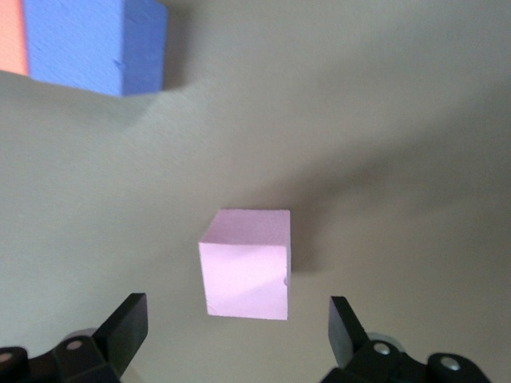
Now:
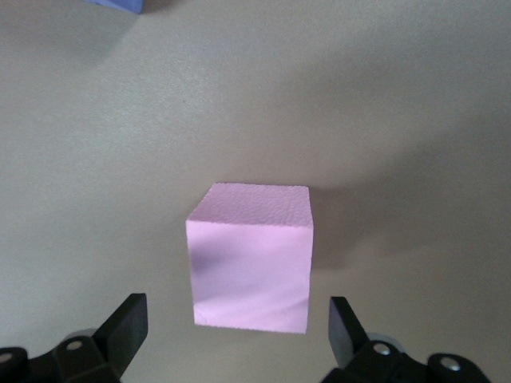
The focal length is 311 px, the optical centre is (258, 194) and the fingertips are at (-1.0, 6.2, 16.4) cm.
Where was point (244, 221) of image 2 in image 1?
[240, 242]
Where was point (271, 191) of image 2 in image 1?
[261, 215]
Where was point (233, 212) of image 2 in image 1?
[232, 235]
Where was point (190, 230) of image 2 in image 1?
[202, 249]
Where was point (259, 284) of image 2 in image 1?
[253, 286]
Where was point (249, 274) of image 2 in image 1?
[245, 279]
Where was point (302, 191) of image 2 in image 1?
[284, 215]
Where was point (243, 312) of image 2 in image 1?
[242, 306]
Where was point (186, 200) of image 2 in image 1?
[198, 223]
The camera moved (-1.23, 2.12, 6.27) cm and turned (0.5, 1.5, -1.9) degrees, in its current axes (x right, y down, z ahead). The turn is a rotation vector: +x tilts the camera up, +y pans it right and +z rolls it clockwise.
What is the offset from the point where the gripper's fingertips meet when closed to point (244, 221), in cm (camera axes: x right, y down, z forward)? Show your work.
Same point in image 1: (240, 242)
Lens distortion: small
Without the rotation = (240, 242) rotated by (-0.5, -1.5, 1.9) degrees = (230, 244)
Shift in y = 244 - 221 = 23 px
Pixels from centre = 244 - 194 = 50 px
Depth = (focal length * move down - pixels from centre * move ahead) / shift = (311 * 2.12 - 50 * 6.27) / 23 = (659.32 - 313.5) / 23 = 345.82 / 23 = 15.0 cm
Right of the camera = (x - centre x) * depth / focal length = (244 - 258) * 15.0 / 311 = -0.7 cm
Down from the camera = (y - centre y) * depth / focal length = (221 - 194) * 15.0 / 311 = 1.3 cm
Offset = (right, down, depth) - fingertips = (-0.7, 1.3, 15.0) - (-1.0, 6.2, 16.4) = (0.3, -4.9, -1.4) cm
Would the fingertips close on that exact spot? no
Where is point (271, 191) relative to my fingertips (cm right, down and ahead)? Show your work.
Same point in image 1: (261, 215)
Lens distortion: small
Without the rotation = (261, 215) rotated by (-0.5, -1.5, 1.9) degrees = (252, 218)
Shift in y = 218 - 191 = 27 px
Pixels from centre = 218 - 194 = 24 px
Depth = (focal length * move down - pixels from centre * move ahead) / shift = (311 * 2.12 - 24 * 6.27) / 27 = (659.32 - 150.48) / 27 = 508.84 / 27 = 18.8 cm
Right of the camera = (x - centre x) * depth / focal length = (271 - 258) * 18.8 / 311 = 0.8 cm
Down from the camera = (y - centre y) * depth / focal length = (191 - 194) * 18.8 / 311 = -0.2 cm
Offset = (right, down, depth) - fingertips = (0.8, -0.2, 18.8) - (-1.0, 6.2, 16.4) = (1.8, -6.4, 2.4) cm
Would the fingertips close on that exact spot? no
